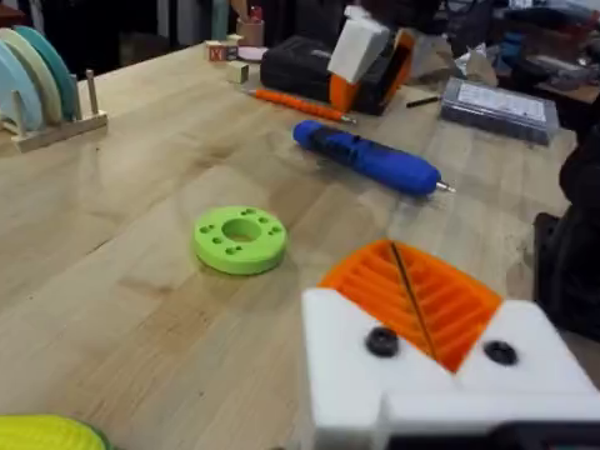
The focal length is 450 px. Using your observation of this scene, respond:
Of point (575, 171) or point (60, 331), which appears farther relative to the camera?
point (575, 171)

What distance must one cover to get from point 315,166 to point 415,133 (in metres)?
0.234

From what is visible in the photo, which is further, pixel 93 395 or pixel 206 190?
pixel 206 190

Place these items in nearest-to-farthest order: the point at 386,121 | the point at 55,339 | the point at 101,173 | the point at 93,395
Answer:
the point at 93,395 → the point at 55,339 → the point at 101,173 → the point at 386,121

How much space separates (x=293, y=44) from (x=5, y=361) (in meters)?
0.722

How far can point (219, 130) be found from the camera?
64.9 cm

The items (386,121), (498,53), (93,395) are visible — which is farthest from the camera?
(498,53)

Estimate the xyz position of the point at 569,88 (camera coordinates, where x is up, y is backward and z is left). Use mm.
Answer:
(390, -1333, -767)

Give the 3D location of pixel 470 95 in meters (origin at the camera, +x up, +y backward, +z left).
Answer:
(0.248, -0.889, -0.327)

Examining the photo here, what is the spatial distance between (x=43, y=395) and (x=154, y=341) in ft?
0.258

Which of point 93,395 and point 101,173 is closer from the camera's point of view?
point 93,395

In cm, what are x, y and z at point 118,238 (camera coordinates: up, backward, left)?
(-1.2, -42.7, 17.3)

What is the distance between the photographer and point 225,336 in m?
0.351

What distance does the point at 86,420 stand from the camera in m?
0.280

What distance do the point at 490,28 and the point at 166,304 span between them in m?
1.515

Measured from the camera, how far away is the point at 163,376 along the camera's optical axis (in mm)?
314

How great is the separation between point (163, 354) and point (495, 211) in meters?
0.439

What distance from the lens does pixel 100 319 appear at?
34.5 centimetres

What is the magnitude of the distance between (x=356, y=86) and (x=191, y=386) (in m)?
0.354

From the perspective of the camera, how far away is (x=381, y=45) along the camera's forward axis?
47.9 cm

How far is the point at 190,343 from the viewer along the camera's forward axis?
342 millimetres

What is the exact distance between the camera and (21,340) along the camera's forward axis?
318 mm

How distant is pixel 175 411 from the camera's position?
295 millimetres
